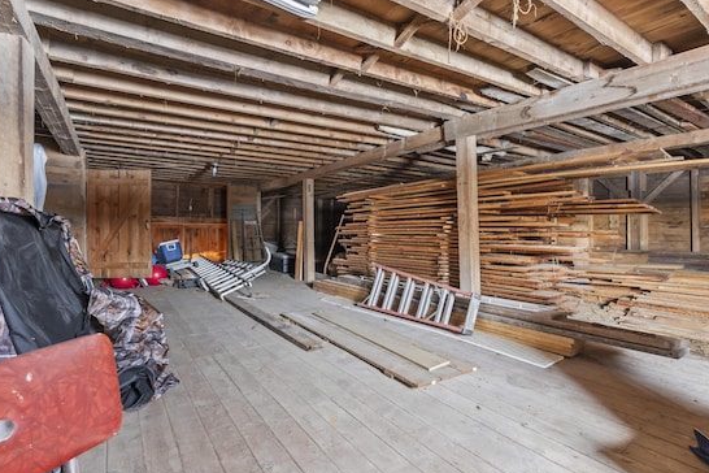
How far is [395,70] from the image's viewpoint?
3.16m

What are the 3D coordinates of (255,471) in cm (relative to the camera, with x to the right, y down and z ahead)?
(-46, 110, 178)

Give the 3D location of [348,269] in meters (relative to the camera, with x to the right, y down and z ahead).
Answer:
(-0.09, 0.63, 7.09)

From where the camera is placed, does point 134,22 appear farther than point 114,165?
No

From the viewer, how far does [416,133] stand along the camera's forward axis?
16.0 feet

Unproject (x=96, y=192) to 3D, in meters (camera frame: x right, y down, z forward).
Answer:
(-5.29, -0.90, 8.03)

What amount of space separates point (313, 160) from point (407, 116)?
266cm

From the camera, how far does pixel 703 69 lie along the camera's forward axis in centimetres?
249

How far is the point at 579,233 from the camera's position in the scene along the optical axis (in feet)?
12.5

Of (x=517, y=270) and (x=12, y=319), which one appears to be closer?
(x=12, y=319)

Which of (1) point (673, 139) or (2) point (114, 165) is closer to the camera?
(1) point (673, 139)

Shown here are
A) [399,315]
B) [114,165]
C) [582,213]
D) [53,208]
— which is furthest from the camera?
[114,165]

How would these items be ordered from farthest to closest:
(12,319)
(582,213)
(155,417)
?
(582,213), (155,417), (12,319)

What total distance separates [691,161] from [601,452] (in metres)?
3.26

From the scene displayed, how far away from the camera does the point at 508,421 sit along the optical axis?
2.13m

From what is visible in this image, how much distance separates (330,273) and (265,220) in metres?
3.95

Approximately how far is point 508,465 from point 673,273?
16.5 ft

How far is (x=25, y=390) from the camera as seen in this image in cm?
82

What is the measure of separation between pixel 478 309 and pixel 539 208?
4.37 ft

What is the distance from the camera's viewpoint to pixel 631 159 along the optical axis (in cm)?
425

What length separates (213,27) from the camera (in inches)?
95.3

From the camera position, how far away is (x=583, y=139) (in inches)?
203

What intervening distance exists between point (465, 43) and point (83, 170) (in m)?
5.96
